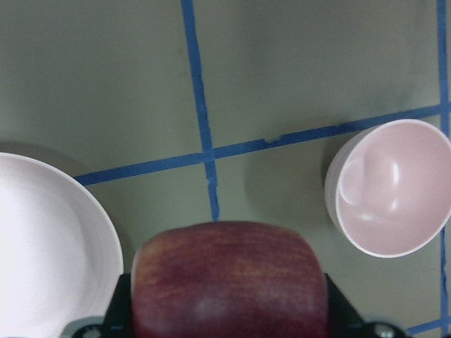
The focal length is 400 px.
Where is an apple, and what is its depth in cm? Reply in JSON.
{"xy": [231, 296], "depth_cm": 11.8}
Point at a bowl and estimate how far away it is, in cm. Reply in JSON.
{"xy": [391, 183], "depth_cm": 39.6}
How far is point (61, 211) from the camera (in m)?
0.332
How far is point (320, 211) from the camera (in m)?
0.391
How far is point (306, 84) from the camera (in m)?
0.361
